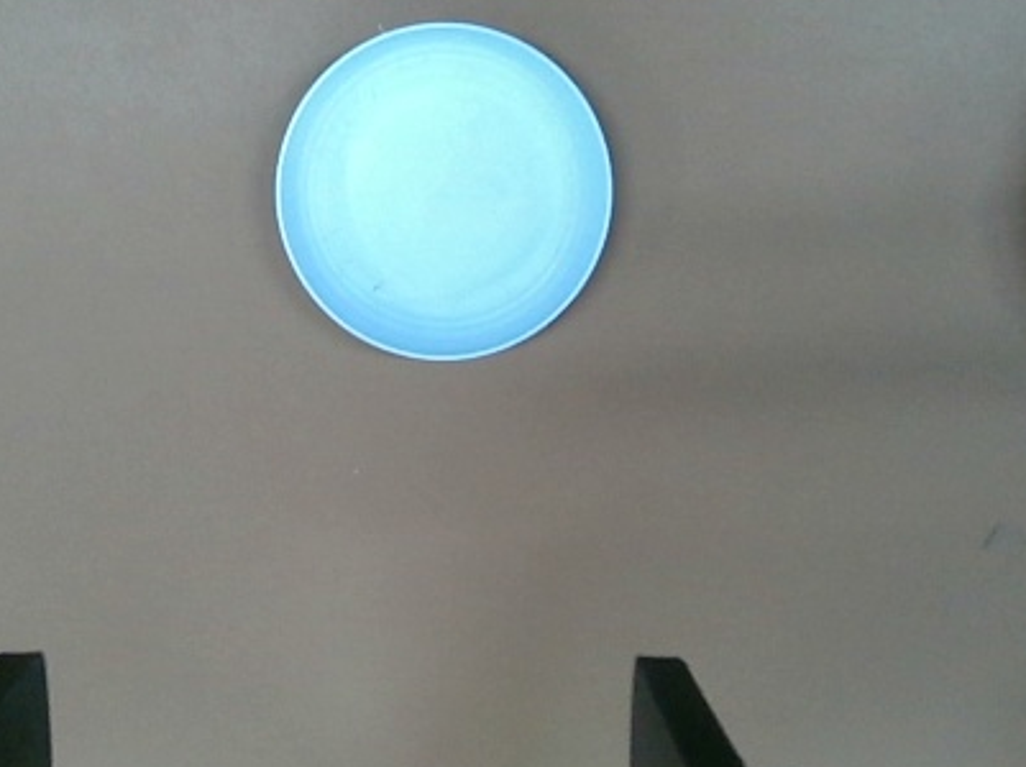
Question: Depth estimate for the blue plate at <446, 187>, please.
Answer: I'd say 60.4 centimeters.

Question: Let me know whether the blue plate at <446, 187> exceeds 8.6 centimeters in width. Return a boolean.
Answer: true

